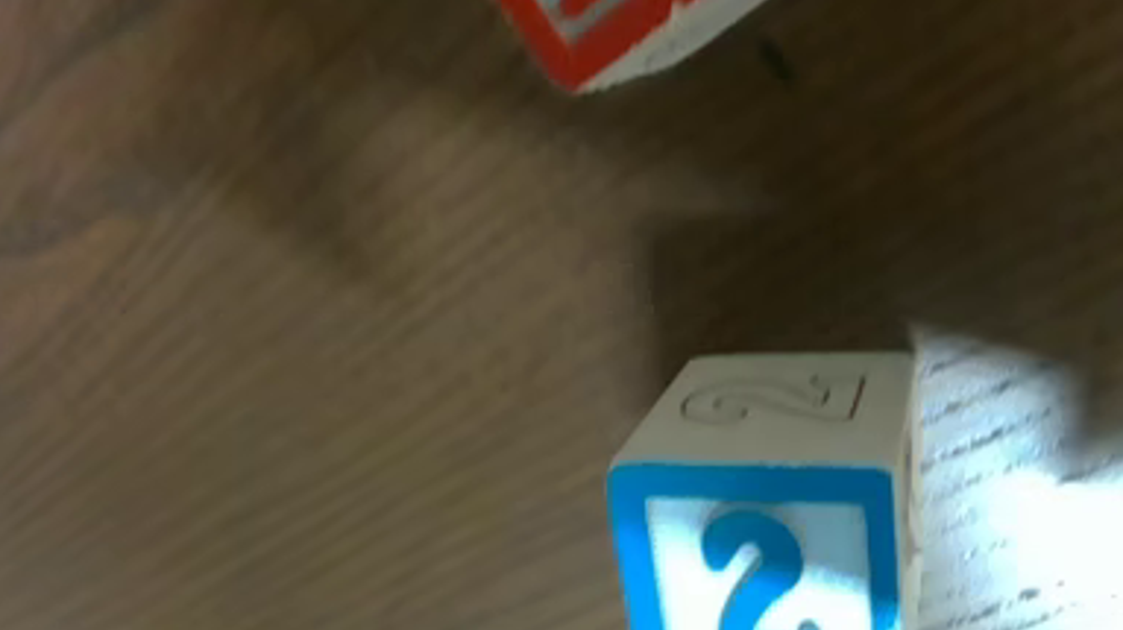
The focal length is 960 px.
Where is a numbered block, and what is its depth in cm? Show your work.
Position in the image: (757, 490)
Edges: (614, 534), (907, 534)
Size in the image = 907 − 614 = 293 px
Real size ≈ 2.9 cm
Depth = focal length × real size / size in the image = 960 × 2.9 / 293 = 9.5 cm
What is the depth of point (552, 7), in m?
0.08
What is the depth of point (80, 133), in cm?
13.9
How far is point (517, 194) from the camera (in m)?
0.12
